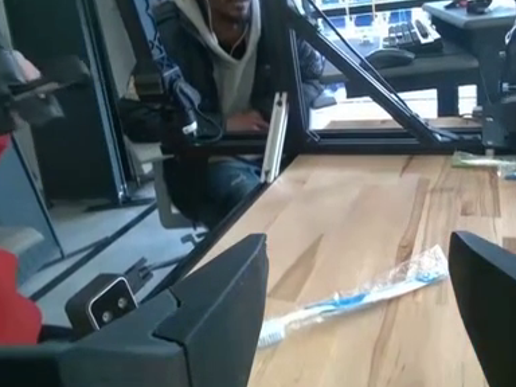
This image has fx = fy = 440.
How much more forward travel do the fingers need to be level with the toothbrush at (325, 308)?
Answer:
The toothbrush at (325, 308): 22.2 cm.
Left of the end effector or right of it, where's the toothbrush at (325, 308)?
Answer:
Confirmed: left.
